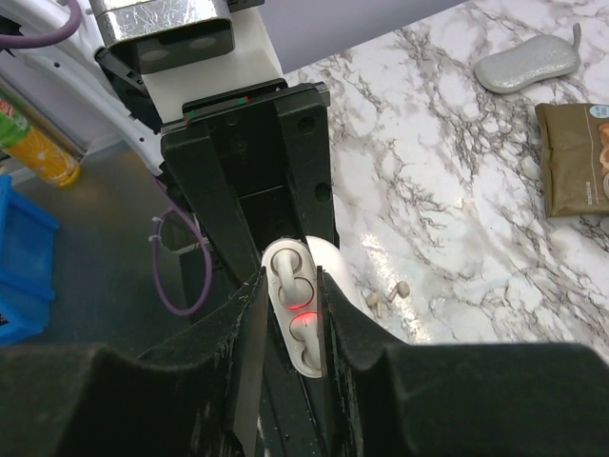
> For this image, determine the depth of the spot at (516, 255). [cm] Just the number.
47.2
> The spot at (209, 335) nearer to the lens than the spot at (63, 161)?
yes
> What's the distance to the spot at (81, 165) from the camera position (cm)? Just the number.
71.9
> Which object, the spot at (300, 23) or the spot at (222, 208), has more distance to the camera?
spot at (300, 23)
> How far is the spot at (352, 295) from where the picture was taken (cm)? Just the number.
16.3
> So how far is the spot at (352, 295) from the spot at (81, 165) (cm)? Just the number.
73.7
